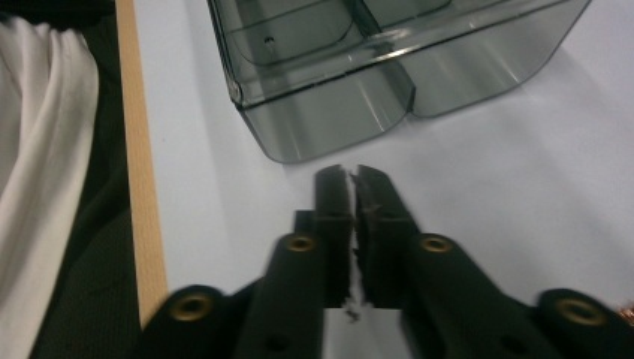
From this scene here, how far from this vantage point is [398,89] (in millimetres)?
115

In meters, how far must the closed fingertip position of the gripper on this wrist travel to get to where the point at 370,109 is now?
0.036

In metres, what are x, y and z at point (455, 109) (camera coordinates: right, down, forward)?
(0.061, -0.030, 0.143)

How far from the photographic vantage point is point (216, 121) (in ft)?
0.521

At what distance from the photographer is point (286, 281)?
0.060 meters

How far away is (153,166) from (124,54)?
0.090m

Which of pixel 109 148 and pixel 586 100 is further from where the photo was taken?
pixel 109 148

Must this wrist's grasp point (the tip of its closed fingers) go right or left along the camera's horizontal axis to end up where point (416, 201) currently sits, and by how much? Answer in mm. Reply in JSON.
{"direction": "right", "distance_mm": 30}

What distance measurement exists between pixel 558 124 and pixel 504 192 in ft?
0.132

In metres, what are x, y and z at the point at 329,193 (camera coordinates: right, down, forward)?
(0.003, 0.004, 0.086)

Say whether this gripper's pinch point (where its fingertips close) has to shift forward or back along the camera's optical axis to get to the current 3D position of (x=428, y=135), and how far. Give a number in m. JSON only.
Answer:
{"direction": "forward", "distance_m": 0.026}

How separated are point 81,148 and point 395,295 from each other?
0.746 feet

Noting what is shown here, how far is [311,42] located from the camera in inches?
6.60

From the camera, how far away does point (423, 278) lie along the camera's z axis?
0.061 meters

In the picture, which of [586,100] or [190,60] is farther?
[190,60]

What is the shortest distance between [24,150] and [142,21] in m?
0.104

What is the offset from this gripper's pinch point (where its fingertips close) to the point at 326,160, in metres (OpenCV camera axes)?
(-0.004, -0.014, 0.028)

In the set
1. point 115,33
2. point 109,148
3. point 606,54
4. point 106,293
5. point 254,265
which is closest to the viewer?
point 254,265

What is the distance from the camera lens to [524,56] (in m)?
0.121

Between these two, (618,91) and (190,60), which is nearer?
(618,91)

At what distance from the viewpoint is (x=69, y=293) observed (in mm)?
175

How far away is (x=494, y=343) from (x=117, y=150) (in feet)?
0.802

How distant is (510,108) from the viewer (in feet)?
0.457

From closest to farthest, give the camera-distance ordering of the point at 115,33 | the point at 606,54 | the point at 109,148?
the point at 606,54
the point at 109,148
the point at 115,33

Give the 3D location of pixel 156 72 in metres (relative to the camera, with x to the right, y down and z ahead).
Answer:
(-0.089, -0.059, 0.180)

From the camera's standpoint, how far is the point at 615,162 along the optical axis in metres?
0.123

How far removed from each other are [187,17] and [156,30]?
0.021 metres
